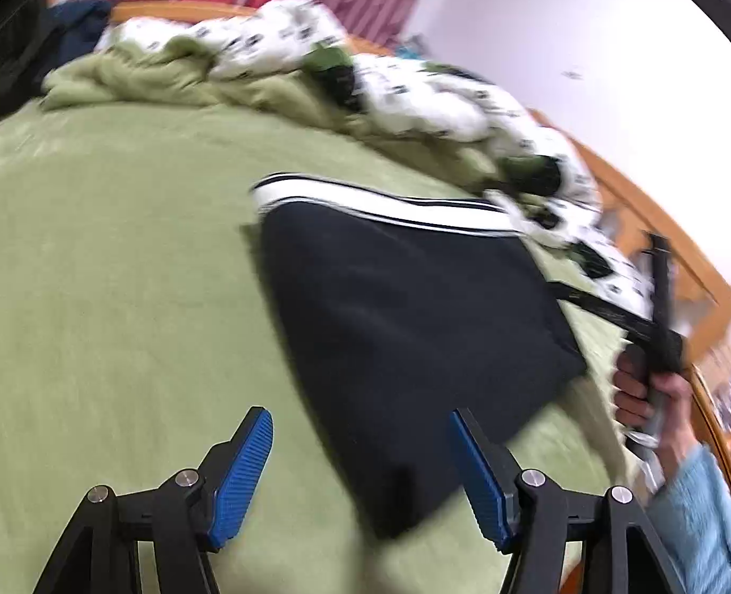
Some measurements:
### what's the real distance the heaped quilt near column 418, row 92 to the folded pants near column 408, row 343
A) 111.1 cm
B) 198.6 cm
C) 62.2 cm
C)

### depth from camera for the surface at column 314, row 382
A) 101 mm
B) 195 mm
B)

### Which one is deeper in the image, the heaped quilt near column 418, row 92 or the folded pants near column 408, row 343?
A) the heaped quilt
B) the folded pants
A)

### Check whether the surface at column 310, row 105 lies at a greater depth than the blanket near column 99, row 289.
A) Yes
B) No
A)

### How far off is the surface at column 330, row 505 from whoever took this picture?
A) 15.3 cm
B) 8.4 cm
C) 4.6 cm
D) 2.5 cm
A)

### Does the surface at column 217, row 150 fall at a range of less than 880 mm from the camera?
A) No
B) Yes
B)

